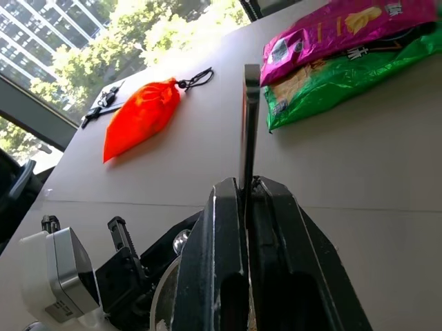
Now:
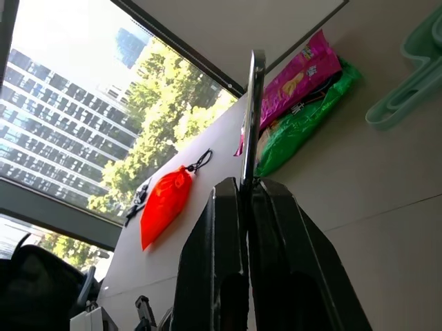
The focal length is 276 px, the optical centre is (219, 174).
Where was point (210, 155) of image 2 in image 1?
[210, 76]
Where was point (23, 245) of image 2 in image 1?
out of view
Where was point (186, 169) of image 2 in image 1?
[177, 84]
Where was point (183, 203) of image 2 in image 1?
[165, 123]
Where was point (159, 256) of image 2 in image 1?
[124, 174]
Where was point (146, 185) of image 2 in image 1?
[117, 88]
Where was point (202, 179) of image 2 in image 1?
[194, 101]
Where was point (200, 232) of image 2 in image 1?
on the gripper
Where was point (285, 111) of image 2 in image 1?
[339, 51]
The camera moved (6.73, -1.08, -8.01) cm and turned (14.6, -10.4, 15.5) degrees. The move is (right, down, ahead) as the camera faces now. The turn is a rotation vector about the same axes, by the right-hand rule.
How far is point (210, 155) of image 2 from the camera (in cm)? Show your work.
Same point in image 1: (210, 76)
Lens distortion: small
Without the rotation = (210, 76) rotated by (-14.6, 10.4, -15.5) degrees = (244, 148)
Disparity in x = 244 - 210 = 34 px
Pixels from centre = 244 - 219 = 25 px
Depth = (focal length * move right - pixels from centre * move ahead) / disparity = (276 * 6.73 - 25 * (-8.01)) / 34 = (1857.48 - (-200.25)) / 34 = 2057.73 / 34 = 60.5 cm
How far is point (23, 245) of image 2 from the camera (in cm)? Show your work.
Same point in image 1: out of view, so can't triangulate
Estimated depth: about 97.1 cm
